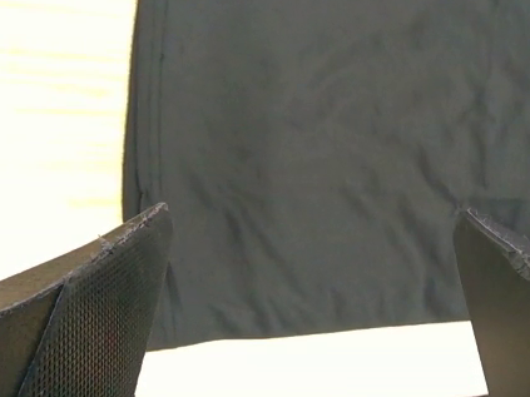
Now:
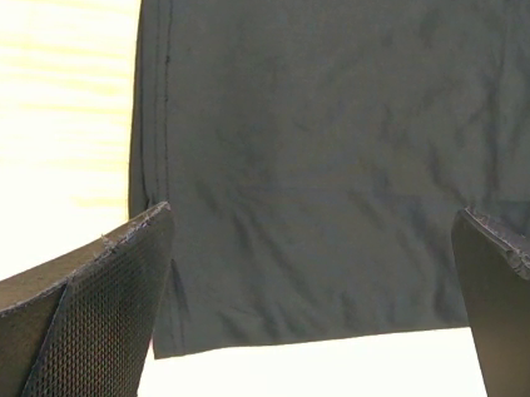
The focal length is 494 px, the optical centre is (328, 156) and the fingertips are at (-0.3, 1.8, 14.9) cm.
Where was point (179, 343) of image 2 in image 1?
[171, 336]
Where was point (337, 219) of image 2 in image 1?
[327, 215]
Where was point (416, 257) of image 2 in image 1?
[406, 252]
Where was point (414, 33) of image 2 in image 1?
[403, 34]
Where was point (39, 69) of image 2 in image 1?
[32, 73]
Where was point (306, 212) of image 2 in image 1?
[296, 207]
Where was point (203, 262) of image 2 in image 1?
[195, 256]
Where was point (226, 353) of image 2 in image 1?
[218, 346]
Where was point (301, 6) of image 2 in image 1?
[293, 7]
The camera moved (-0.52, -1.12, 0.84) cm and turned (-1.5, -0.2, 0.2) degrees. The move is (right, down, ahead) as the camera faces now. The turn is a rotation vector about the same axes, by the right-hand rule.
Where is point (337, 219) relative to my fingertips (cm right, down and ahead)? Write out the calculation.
Same point in image 1: (327, 215)
Lens distortion: small
Corrected for the turn = (327, 215) rotated by (1.5, 0.2, -0.2) degrees = (329, 202)
Disparity in y = 202 − 219 = -17 px
Pixels from centre = 202 − 156 = 46 px
Depth = (focal length × move down − pixels from centre × move ahead) / disparity = (494 × (-1.12) − 46 × 0.84) / (-17) = (-553.28 − 38.64) / (-17) = -591.92 / (-17) = 34.8 cm
Right of the camera = (x − centre x) × depth / focal length = (337 − 328) × 34.8 / 494 = 0.6 cm
Down from the camera = (y − centre y) × depth / focal length = (219 − 156) × 34.8 / 494 = 4.4 cm
Offset = (right, down, depth) − fingertips = (0.6, 4.4, 34.8) − (-0.3, 1.8, 14.9) = (0.9, 2.6, 19.9) cm
Is that point where the fingertips would close? no
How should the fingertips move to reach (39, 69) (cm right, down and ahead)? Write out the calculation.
Same point in image 1: (32, 73)
Lens distortion: small
Corrected for the turn = (32, 73) rotated by (1.5, 0.2, -0.2) degrees = (33, 61)
Disparity in y = 61 − 69 = -8 px, too small to triangulate
Depth ≈ 28.9 cm
Right of the camera ≈ -17.1 cm
Down from the camera ≈ -5.2 cm
Offset = (right, down, depth) − fingertips = (-17.1, -5.2, 28.9) − (-0.3, 1.8, 14.9) = (-16.8, -7.0, 14.0) cm
Is that point where the fingertips would close? no
